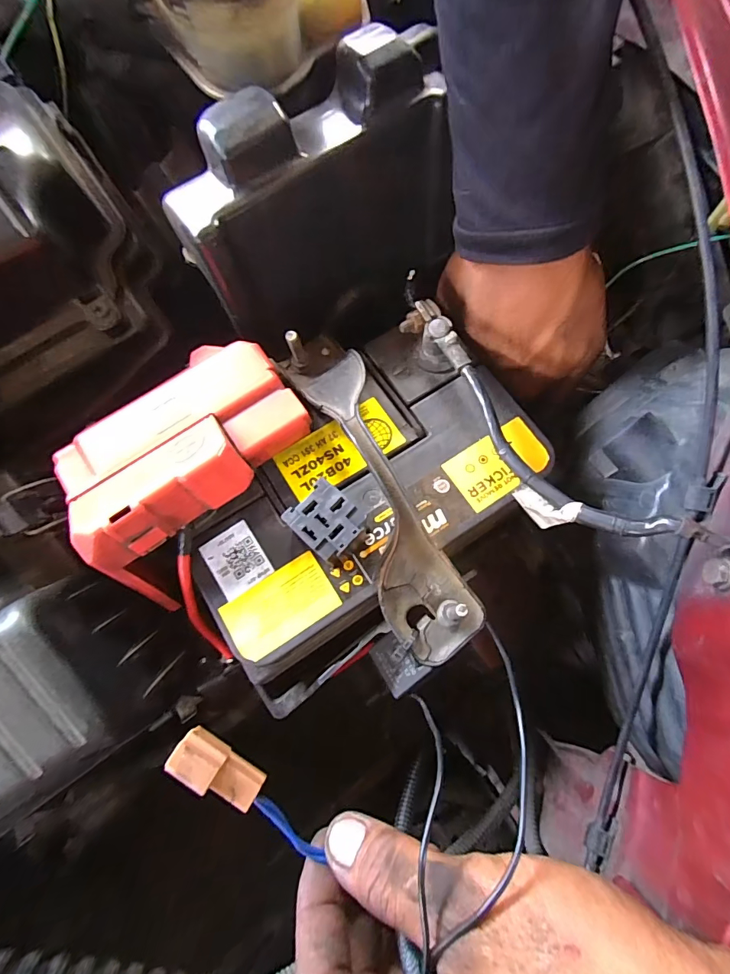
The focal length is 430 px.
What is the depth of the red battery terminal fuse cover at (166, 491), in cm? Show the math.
Edges: (258, 344), (91, 568)
Actual span ~ 13.3 cm
Span in pixels = sqrt((258 - 91)**2 + (568 - 344)**2) = 279 px
Distance = focal length * actual span / span in pixels = 430 * 13.3 / 279 = 20.5 cm
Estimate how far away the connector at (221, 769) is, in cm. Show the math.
Edges: (175, 745), (255, 801)
Actual span ~ 3.6 cm
Span in pixels = sqrt((255 - 175)**2 + (801 - 745)**2) = 98 px
Distance = focal length * actual span / span in pixels = 430 * 3.6 / 98 = 15.8 cm
